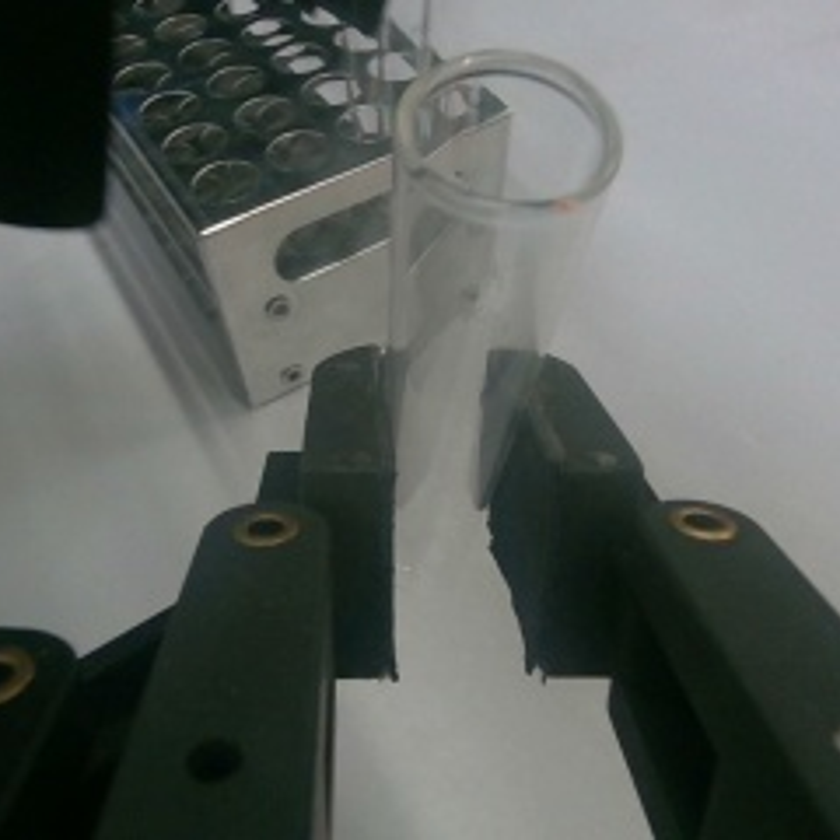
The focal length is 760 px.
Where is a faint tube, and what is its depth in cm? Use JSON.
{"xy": [505, 141], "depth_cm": 6.9}
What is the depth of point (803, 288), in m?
0.27
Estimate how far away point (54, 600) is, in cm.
22.1
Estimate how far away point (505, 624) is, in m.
0.21
